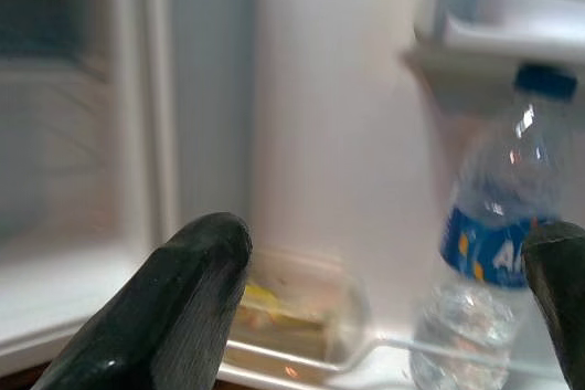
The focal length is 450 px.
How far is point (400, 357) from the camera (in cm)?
28.5
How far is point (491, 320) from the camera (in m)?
0.24
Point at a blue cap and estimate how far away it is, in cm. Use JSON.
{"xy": [552, 82], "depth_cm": 20.3}
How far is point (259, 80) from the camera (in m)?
0.26
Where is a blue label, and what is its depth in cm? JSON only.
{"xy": [482, 253], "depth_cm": 22.1}
